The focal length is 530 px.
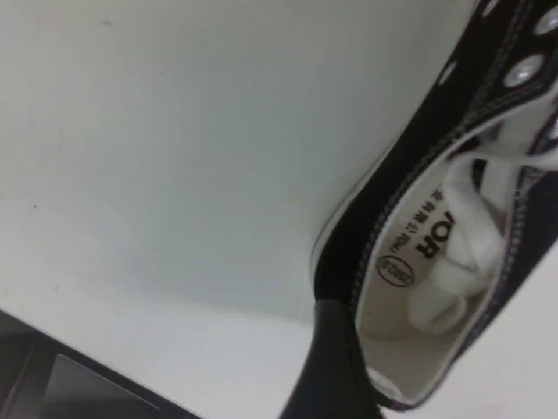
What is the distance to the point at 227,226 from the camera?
0.794 ft

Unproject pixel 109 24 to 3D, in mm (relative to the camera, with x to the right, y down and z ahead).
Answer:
(-72, -79, 224)

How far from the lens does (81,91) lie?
23.0 cm

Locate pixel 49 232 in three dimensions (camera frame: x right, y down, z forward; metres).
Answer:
(-0.108, 0.011, 0.243)

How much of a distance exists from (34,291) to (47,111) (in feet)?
0.282

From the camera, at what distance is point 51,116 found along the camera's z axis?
9.14 inches

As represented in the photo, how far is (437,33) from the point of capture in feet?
0.736

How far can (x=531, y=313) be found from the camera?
24.8 cm

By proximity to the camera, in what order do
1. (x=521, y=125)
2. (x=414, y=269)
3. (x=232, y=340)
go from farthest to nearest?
(x=232, y=340), (x=414, y=269), (x=521, y=125)

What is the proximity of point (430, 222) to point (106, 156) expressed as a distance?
0.142 m

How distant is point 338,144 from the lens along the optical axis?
0.234m

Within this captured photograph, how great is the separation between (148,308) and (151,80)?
106 millimetres

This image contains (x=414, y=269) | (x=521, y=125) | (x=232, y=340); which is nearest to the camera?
(x=521, y=125)

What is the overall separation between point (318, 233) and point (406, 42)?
0.293 ft

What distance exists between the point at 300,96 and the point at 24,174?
130 millimetres

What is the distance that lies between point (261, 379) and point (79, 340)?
0.091 meters

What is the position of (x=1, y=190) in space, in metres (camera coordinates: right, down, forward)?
(-0.128, -0.009, 0.239)

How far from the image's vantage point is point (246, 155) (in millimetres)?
235

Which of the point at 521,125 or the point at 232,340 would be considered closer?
the point at 521,125

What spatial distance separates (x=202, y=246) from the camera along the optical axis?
244 mm

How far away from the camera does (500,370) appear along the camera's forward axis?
0.252 meters

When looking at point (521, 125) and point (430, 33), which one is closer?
point (521, 125)

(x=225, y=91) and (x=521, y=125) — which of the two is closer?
(x=521, y=125)
